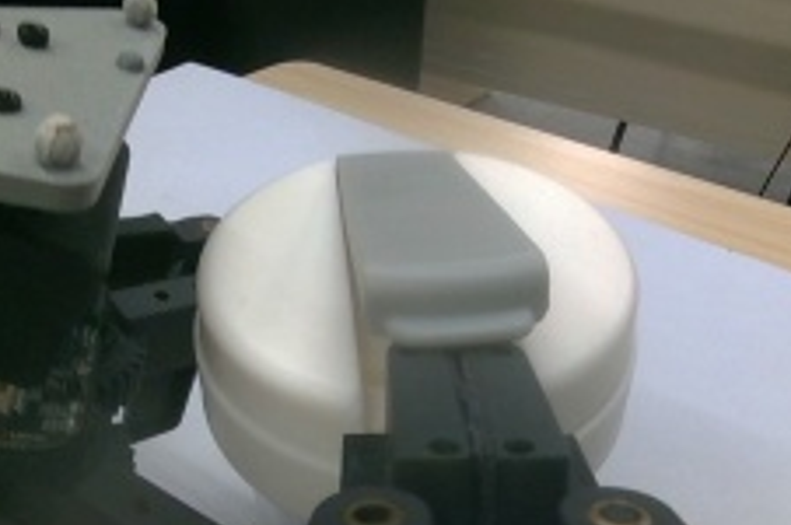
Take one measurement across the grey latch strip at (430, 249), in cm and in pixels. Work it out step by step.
Actual size ≈ 2.4 cm
Opposite edges: (348, 254), (533, 244)
Size in pixels = √((533 − 348)² + (254 − 244)²) = 185 px
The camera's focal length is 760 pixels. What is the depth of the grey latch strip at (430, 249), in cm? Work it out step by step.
Distance from the camera = focal length × actual size ÷ size in pixels = 760 × 2.4 ÷ 185 = 9.9 cm
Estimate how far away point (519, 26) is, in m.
1.506
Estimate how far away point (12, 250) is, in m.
0.098
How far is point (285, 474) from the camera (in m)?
0.102
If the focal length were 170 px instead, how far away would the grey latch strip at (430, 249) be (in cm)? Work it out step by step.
Distance from the camera = focal length × actual size ÷ size in pixels = 170 × 2.4 ÷ 185 = 2.2 cm
